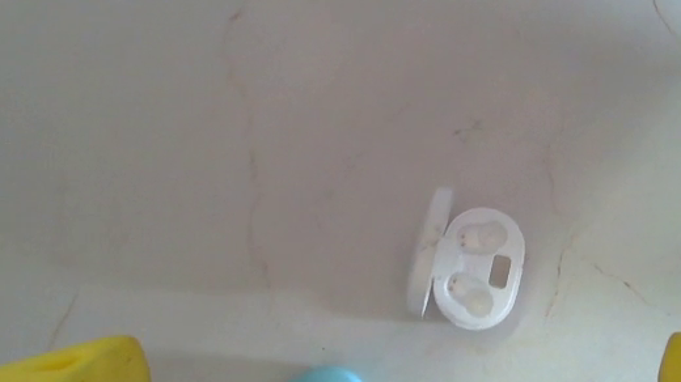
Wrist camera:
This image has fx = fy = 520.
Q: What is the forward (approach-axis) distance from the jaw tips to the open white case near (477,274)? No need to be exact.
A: It's 13 centimeters.
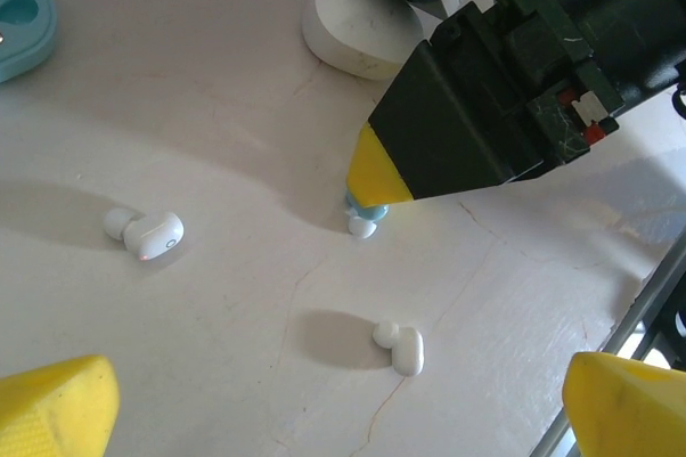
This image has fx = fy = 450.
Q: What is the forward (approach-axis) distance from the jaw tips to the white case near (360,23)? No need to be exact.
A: It's 15 centimeters.
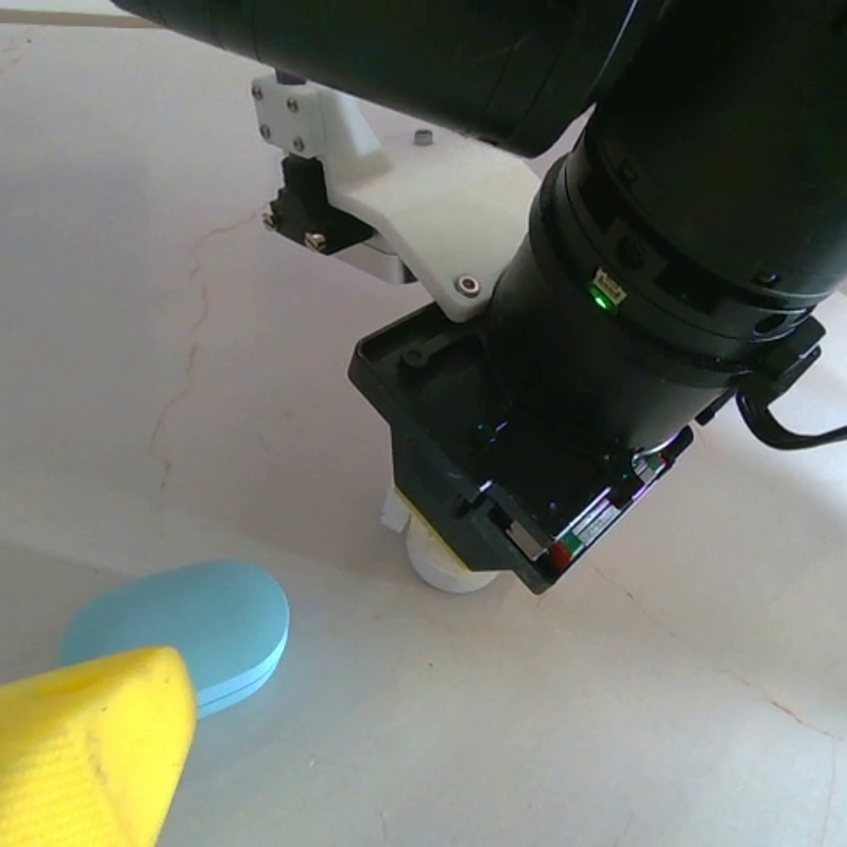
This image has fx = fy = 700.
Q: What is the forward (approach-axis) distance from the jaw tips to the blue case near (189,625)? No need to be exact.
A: It's 8 centimeters.
